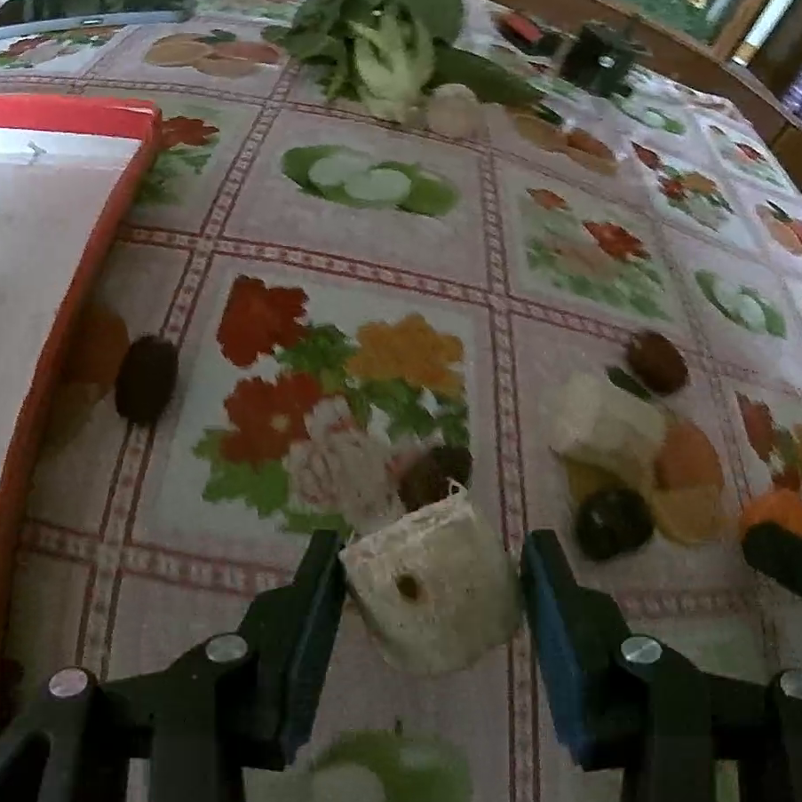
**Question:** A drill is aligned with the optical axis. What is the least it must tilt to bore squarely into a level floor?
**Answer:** 35 degrees.

